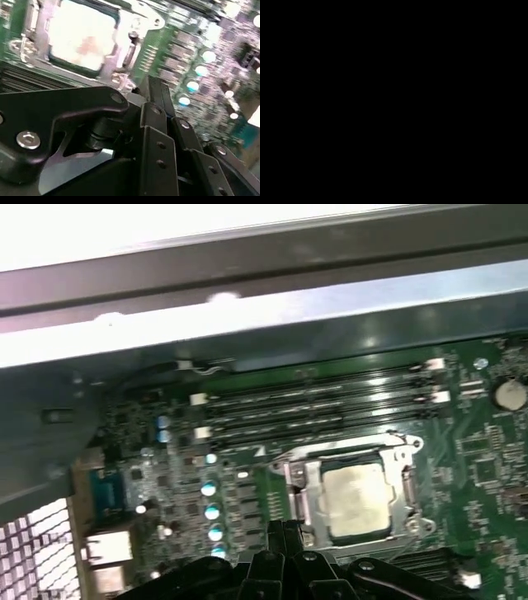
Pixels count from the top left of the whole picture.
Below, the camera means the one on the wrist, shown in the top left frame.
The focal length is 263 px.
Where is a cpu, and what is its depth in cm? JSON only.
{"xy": [82, 38], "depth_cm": 19.0}
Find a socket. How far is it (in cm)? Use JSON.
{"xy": [30, 17], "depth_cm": 18.6}
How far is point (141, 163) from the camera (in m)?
0.081
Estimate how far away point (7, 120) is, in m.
0.076
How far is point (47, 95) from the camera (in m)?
0.095
